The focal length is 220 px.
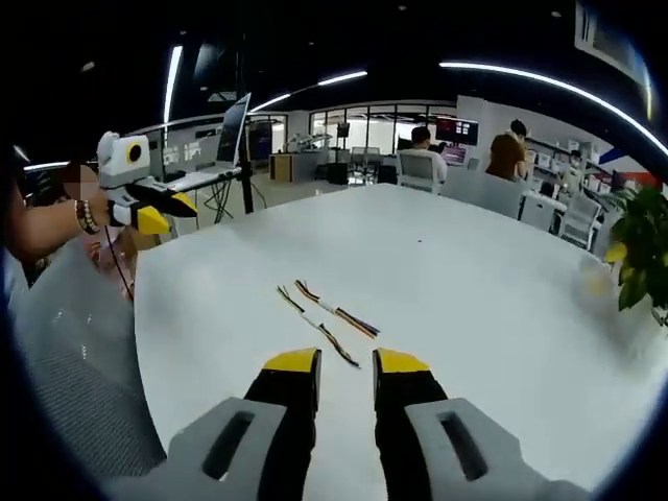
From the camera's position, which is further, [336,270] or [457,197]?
[457,197]

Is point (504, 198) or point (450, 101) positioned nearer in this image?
point (504, 198)

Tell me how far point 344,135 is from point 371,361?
505.9 cm

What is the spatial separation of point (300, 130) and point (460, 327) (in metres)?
6.861

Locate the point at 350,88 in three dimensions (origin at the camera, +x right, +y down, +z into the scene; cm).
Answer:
(22.4, -460.2, 487.6)

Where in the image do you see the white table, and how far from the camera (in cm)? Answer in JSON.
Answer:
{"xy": [470, 271], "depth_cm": 39.4}

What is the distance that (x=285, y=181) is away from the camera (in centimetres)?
484.7

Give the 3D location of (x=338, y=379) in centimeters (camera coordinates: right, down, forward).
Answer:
(-0.4, 13.3, 20.7)

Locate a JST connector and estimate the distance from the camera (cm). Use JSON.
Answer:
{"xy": [336, 311], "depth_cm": 29.5}

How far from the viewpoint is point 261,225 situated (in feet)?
1.929

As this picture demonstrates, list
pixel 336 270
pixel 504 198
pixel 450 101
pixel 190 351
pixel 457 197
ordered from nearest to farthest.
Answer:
1. pixel 190 351
2. pixel 336 270
3. pixel 504 198
4. pixel 457 197
5. pixel 450 101

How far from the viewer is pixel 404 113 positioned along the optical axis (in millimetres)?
4946

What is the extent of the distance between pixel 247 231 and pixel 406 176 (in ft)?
7.134

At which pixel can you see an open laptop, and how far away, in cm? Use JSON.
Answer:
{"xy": [228, 137], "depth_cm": 65.2}

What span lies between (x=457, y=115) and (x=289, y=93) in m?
4.402

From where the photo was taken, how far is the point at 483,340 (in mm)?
240

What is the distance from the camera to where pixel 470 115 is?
3.880 meters

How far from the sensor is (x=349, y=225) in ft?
1.924

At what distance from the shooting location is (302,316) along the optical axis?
0.955ft

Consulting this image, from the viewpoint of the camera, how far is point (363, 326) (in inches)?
10.84
